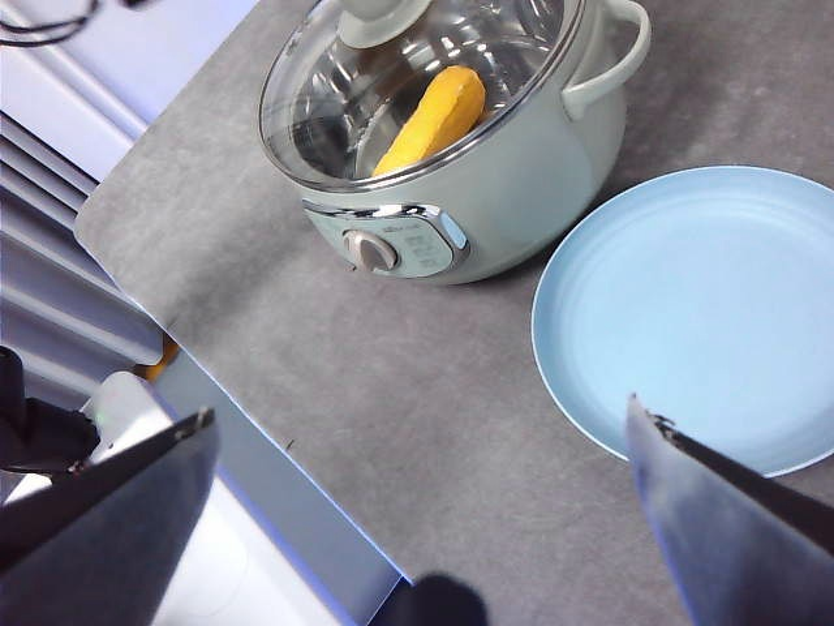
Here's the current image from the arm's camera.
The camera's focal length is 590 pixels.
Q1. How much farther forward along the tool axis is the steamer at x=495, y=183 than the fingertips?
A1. Around 23.8 cm.

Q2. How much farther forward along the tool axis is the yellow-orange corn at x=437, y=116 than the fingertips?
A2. Around 33.3 cm.

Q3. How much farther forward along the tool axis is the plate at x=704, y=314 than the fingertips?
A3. Around 21.6 cm.

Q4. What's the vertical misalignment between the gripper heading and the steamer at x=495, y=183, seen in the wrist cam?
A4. 1.7 cm up.

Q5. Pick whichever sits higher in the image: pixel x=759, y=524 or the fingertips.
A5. The fingertips.

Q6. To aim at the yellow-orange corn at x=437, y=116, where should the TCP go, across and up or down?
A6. 0.8 cm right, 5.0 cm up.

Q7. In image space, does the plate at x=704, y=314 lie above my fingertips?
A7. Yes.

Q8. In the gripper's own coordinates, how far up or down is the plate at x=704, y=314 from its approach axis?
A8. 5.9 cm down.

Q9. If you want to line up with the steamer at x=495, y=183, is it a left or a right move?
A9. Right.

